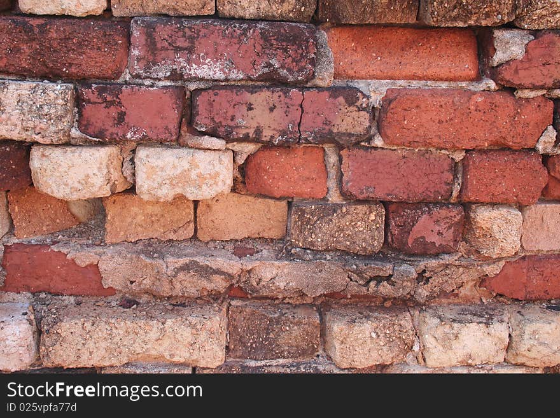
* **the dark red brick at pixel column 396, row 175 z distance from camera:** 36.1 inches
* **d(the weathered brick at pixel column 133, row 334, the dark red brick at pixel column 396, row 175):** 14.4 inches
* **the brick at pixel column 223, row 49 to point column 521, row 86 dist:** 13.6 inches
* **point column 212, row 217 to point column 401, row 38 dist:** 12.3 inches
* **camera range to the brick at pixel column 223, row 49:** 34.3 inches
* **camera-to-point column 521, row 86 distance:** 35.3 inches
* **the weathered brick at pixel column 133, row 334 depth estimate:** 36.8 inches
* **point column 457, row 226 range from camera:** 36.9 inches
